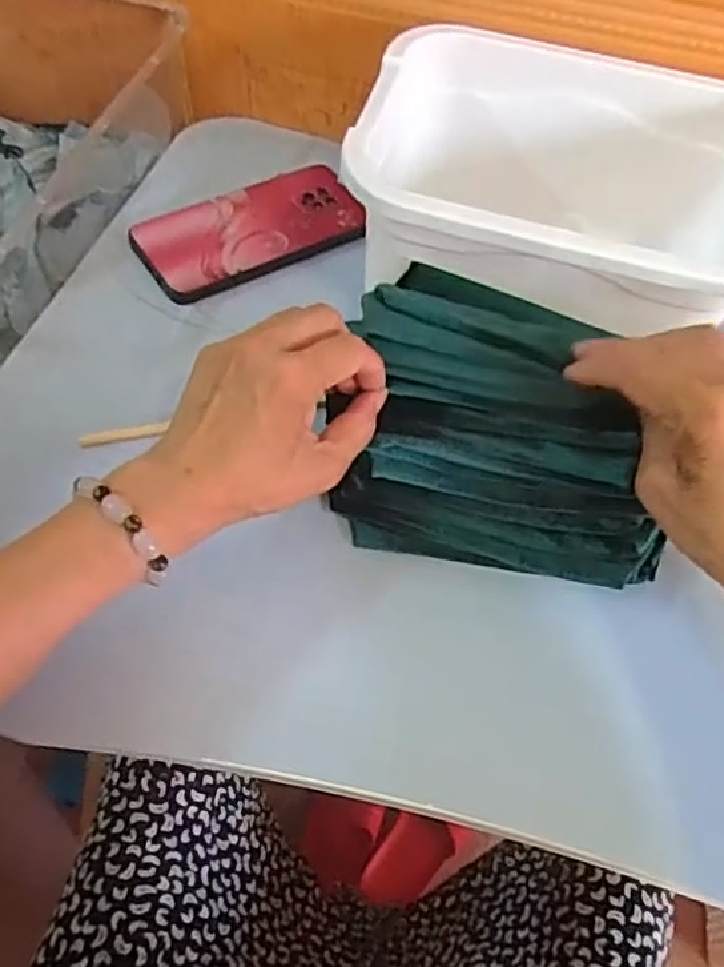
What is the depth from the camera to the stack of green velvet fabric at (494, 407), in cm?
41.6
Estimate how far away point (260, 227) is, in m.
0.54
